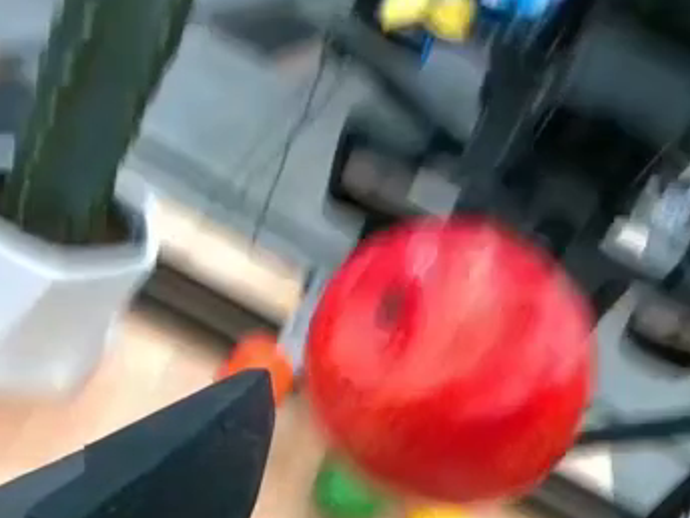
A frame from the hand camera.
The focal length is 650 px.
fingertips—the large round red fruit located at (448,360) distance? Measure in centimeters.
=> About 4.6cm.
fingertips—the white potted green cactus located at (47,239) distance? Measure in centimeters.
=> About 43.3cm.
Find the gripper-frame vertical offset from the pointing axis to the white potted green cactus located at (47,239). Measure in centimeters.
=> 6.0cm down.
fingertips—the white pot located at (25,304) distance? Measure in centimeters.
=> About 42.5cm.
